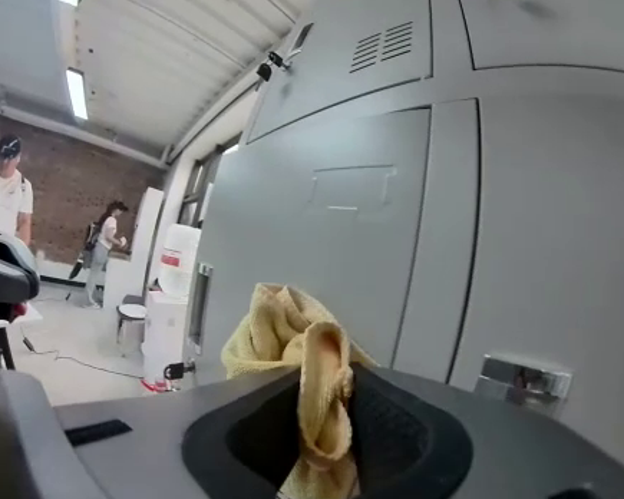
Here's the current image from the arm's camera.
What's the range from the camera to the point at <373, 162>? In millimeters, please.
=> It's 141 millimeters away.
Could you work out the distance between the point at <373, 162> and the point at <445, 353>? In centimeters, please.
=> It's about 13 centimeters.
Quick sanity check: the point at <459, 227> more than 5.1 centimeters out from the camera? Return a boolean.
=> True
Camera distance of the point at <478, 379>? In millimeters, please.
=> Its depth is about 74 millimeters.
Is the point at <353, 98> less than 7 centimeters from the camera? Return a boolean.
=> False
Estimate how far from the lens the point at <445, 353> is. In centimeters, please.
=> The camera is 9 centimeters from the point at <445, 353>.
